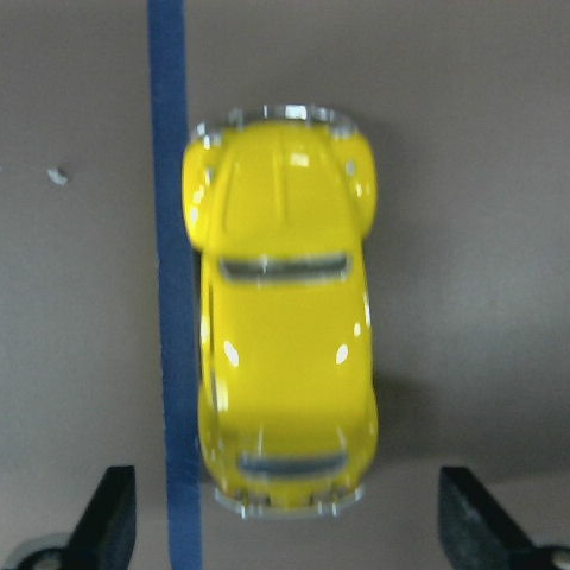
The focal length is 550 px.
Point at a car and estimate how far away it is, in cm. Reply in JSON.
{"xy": [279, 177], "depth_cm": 12.8}
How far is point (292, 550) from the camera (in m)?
0.170
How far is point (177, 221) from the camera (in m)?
0.159
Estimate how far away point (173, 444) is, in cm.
16.7
